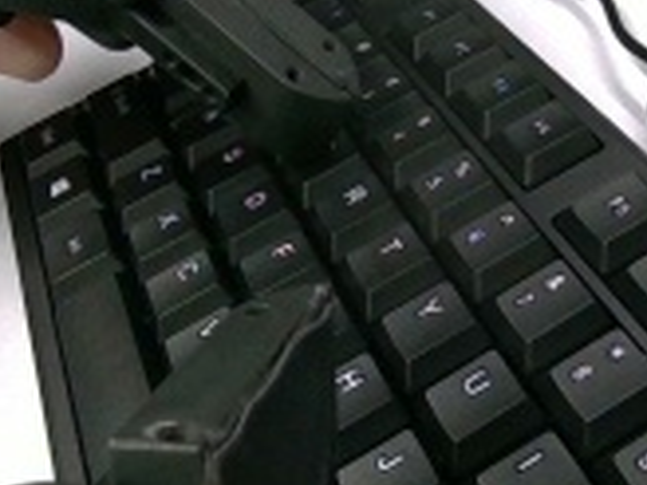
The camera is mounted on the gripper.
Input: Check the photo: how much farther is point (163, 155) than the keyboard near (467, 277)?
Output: 0.062 m.
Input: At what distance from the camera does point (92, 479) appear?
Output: 0.164 m.
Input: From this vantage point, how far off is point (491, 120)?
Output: 0.185 m.
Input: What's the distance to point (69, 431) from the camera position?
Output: 0.178 m.
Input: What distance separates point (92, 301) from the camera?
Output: 0.196 m.
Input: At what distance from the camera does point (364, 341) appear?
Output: 0.165 m.
